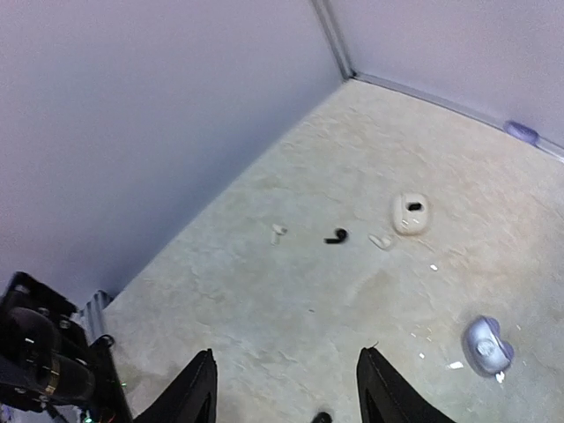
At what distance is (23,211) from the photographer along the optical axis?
0.381 m

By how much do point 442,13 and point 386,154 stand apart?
24.0cm

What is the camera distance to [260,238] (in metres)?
0.445

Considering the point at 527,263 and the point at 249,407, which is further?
the point at 249,407

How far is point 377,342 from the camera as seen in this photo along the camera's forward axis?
0.957 feet

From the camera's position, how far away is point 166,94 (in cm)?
44.8

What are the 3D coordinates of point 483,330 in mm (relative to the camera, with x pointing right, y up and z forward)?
(190, -114, 227)

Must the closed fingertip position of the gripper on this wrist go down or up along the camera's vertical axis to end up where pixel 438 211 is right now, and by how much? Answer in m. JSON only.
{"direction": "up", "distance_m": 0.051}

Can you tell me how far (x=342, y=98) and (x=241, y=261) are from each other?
368 mm

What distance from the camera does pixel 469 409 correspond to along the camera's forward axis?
0.208 meters

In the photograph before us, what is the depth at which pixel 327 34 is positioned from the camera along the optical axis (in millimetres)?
553

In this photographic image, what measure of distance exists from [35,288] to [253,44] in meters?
0.499

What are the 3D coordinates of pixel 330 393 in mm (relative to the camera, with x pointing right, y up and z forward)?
(50, -196, 280)

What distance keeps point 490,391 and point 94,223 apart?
0.629 metres

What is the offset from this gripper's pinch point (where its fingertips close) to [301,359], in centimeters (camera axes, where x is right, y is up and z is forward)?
(2.0, -11.8, 22.2)

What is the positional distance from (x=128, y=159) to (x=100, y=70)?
0.519 ft

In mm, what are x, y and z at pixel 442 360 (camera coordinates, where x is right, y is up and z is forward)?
(162, -152, 250)

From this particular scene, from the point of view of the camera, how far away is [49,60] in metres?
0.308

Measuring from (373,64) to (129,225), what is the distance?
58.0 centimetres

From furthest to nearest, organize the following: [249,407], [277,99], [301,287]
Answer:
[277,99] > [301,287] > [249,407]

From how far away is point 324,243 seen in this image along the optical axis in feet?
1.288

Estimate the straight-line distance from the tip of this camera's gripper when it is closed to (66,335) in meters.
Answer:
0.175

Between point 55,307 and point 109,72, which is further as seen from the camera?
point 109,72

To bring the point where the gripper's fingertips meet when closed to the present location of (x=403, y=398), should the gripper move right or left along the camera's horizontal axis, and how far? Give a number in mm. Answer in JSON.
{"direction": "right", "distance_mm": 28}

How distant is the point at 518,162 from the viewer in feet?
1.061

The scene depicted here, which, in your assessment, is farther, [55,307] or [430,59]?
[430,59]

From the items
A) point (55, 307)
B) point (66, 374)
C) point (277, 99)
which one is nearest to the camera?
point (66, 374)
